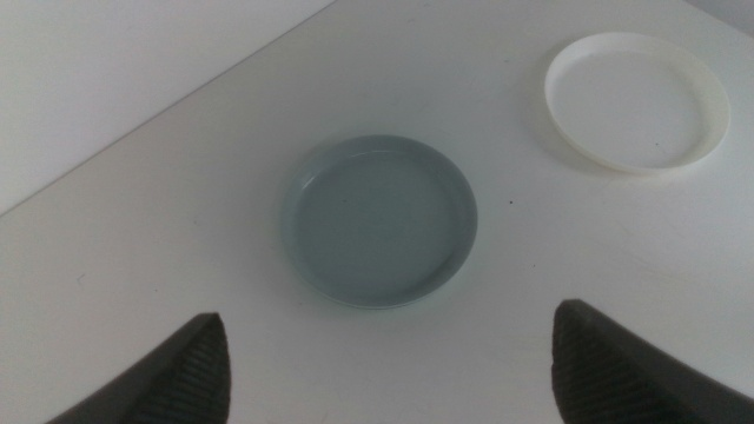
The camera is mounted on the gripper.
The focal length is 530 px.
Measured at the fingertips, my distance to the grey bowl located at (379,220) is 410 mm.
